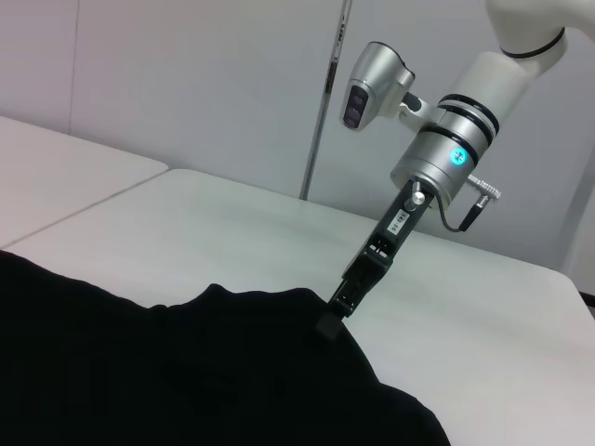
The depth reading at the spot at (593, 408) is 0.467 m.
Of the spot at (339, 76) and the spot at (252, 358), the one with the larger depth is the spot at (339, 76).
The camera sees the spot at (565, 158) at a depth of 0.769 m.
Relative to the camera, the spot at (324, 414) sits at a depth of 0.381 m.
